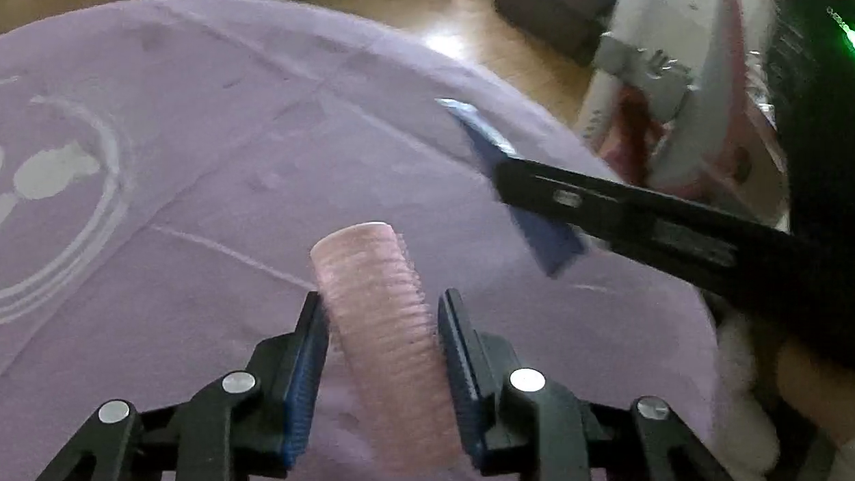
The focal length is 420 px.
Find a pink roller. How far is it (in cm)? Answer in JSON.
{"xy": [384, 322], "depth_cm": 10.6}
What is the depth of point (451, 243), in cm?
20.4
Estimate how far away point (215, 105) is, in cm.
21.6
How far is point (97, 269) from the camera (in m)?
0.131
